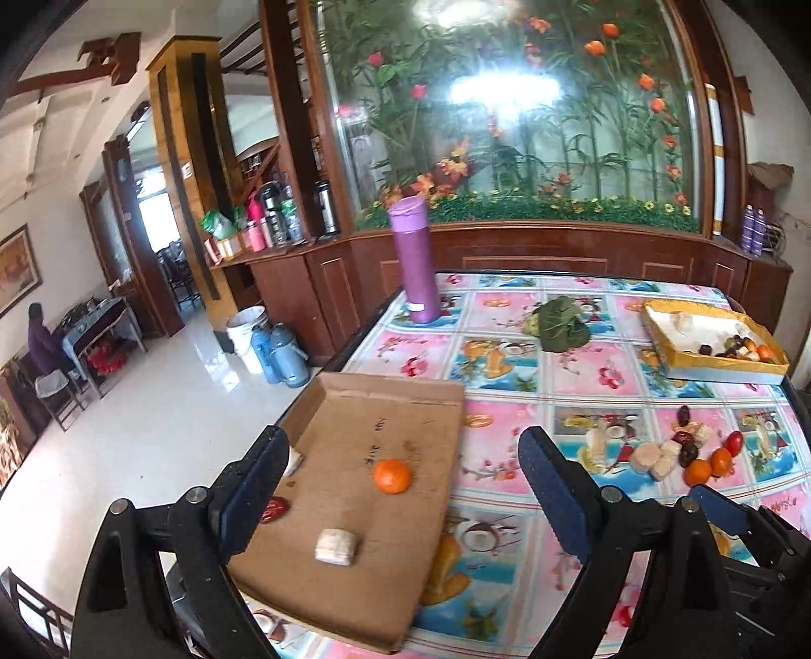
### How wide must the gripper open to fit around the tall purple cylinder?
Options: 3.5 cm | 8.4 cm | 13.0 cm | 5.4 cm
5.4 cm

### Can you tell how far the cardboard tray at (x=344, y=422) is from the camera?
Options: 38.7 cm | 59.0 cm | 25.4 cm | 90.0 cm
38.7 cm

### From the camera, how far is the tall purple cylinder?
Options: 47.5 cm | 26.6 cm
47.5 cm

